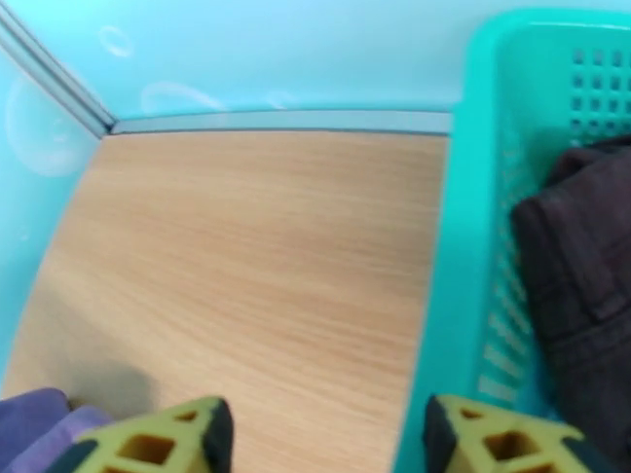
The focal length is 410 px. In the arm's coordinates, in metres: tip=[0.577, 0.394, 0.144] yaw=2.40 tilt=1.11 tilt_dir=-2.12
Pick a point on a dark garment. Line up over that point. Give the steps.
Dark garment: at (612, 240)
Spot straight below the gripper: (418, 432)
Gap right in the picture ≈ 0.088 m
Gap up in the picture ≈ 0.046 m
Picture right, in the arm's axes = (cos(yaw), sin(yaw)) = (cos(2.40), sin(2.40)) = (-0.737, 0.675)
Picture up, in the arm's axes = (-sin(yaw), cos(yaw)) = (-0.675, -0.737)
Move = gap right × picture right + gap up × picture up = 0.088 × (-0.737, 0.675) + 0.046 × (-0.675, -0.737) = (-0.096, 0.025) m
New position = tip + move = (0.577, 0.394) + (-0.096, 0.025) = (0.481, 0.419) m
Length of the move = √((-0.096)² + 0.025²) = 0.099 m
Already lined up (within 0.02 m)? 0.099 ≥ 0.02, so no
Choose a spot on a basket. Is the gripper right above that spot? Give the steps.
Basket: at (557, 80)
Spot straight below the gripper: (418, 432)
Gap right in the picture ≈ 0.099 m
Gap up in the picture ≈ 0.132 m
Picture right, in the arm's axes = (cos(yaw), sin(yaw)) = (cos(2.40), sin(2.40)) = (-0.737, 0.675)
Picture up, in the arm's axes = (-sin(yaw), cos(yaw)) = (-0.675, -0.737)
Move = gap right × picture right + gap up × picture up = 0.099 × (-0.737, 0.675) + 0.132 × (-0.675, -0.737) = (-0.162, -0.030) m
New position = tip + move = (0.577, 0.394) + (-0.162, -0.030) = (0.415, 0.364) m
Length of the move = √((-0.162)² + (-0.030)²) = 0.165 m
Lined up (within 0.02 m)? 0.165 ≥ 0.02, so no
